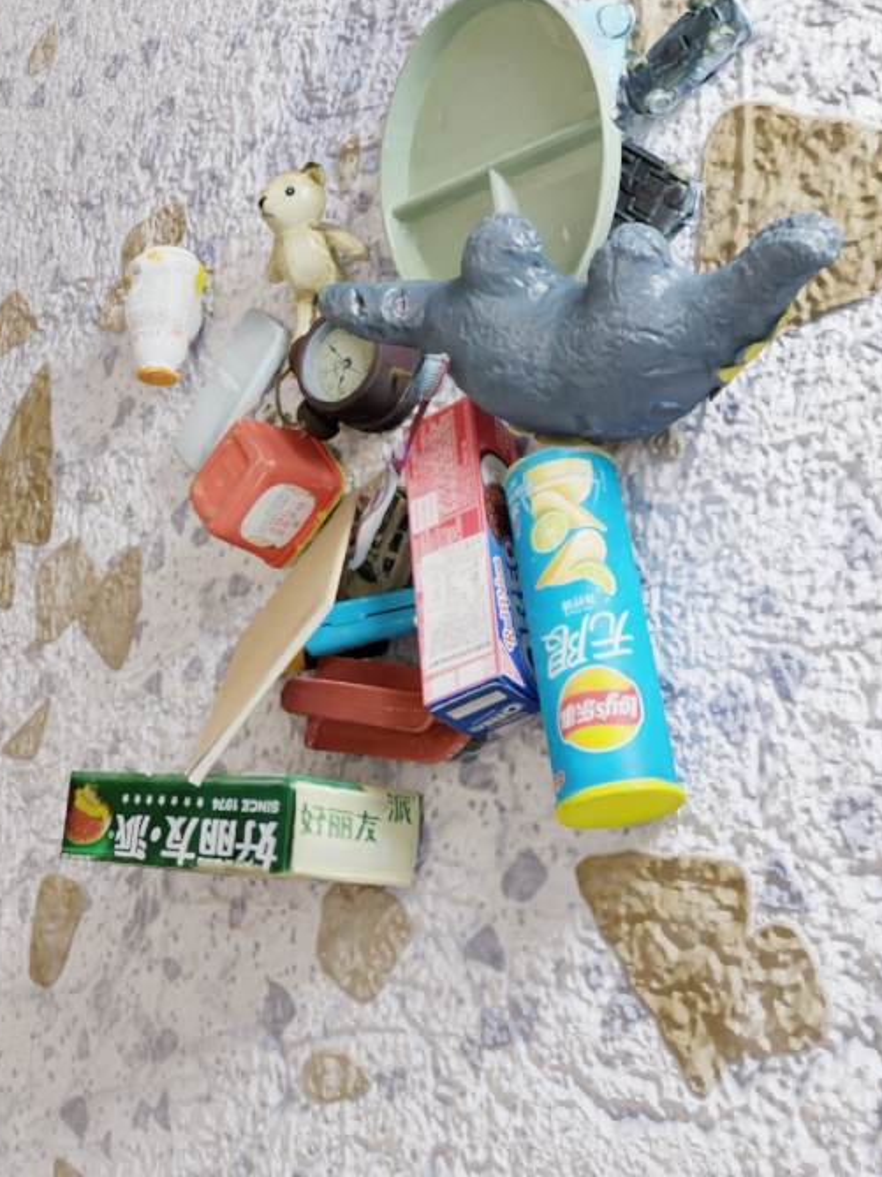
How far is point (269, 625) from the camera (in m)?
1.056
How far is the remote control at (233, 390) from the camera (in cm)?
125.4
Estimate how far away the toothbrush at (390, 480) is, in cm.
101.0
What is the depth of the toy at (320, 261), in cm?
118.8
